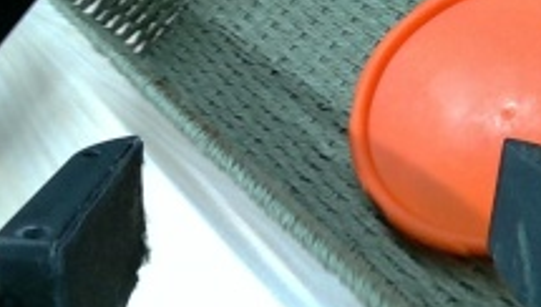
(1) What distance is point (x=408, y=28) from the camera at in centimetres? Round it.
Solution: Approximately 29 centimetres.
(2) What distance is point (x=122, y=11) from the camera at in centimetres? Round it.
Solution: Approximately 40 centimetres.
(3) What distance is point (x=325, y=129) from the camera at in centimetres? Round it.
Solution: Approximately 32 centimetres.
